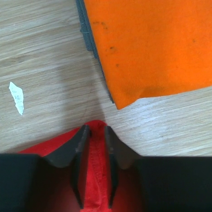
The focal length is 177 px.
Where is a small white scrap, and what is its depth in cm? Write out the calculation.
Location: (16, 97)
Edge pixels: (13, 83), (23, 110)
Apparent size = sqrt((23 - 13)^2 + (110 - 83)^2) = 29 px
Real size: about 2.5 cm
Depth = focal length * real size / apparent size = 177 * 2.5 / 29 = 15.3 cm
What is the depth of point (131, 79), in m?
0.122
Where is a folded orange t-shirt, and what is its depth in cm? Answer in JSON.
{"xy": [166, 45], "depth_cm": 11.3}
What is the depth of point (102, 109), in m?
0.157
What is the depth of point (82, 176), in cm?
9.1
